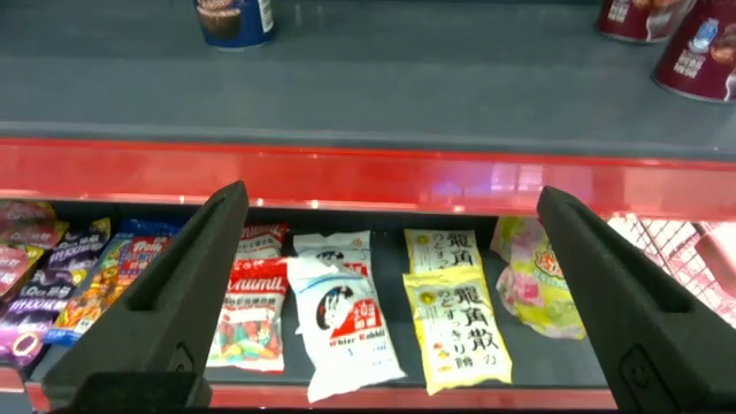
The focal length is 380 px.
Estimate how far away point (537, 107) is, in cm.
23.6
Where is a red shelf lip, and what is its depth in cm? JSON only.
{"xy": [96, 170], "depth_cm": 21.9}
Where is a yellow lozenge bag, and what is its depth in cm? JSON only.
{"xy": [466, 358], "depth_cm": 47.1}
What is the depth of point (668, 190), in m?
0.21
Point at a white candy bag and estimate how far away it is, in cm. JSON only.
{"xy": [349, 345], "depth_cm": 46.3}
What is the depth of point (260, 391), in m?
0.47
